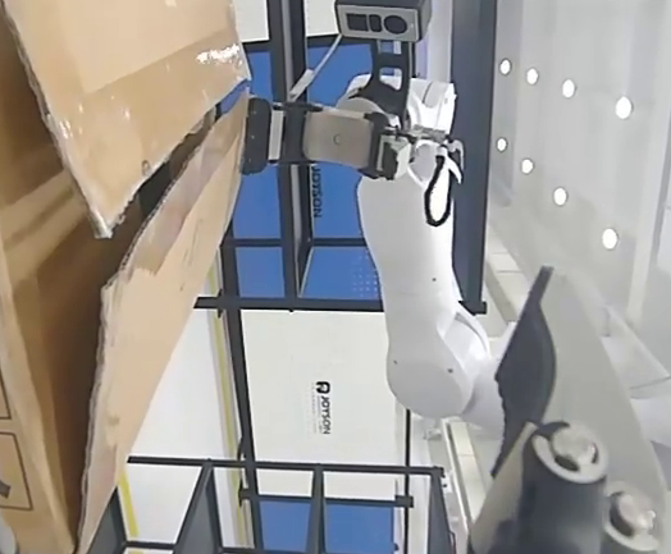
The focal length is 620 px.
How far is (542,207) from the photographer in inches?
270.59

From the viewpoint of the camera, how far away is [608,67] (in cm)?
596.3

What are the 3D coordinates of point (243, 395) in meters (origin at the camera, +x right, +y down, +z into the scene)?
(-0.539, 0.702, 3.623)

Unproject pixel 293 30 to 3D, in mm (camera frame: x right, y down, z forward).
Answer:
(-83, -511, 1249)

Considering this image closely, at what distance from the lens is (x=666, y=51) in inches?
217.12

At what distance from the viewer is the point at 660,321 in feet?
19.592

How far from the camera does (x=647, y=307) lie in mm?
6066

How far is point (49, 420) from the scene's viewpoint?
7.08 inches

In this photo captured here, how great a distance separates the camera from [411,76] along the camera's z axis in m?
0.530

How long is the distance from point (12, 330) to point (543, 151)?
6.863m

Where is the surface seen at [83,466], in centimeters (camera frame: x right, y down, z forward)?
(-8.3, 6.3, 19.6)

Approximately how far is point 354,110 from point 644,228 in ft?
20.142

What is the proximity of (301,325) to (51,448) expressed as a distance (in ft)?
11.036

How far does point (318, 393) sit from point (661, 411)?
122.57 inches

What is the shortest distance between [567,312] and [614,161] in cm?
669.2

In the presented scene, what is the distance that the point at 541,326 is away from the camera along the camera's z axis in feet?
0.381

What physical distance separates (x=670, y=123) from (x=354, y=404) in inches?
155.79

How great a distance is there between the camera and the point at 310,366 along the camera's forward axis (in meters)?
3.631
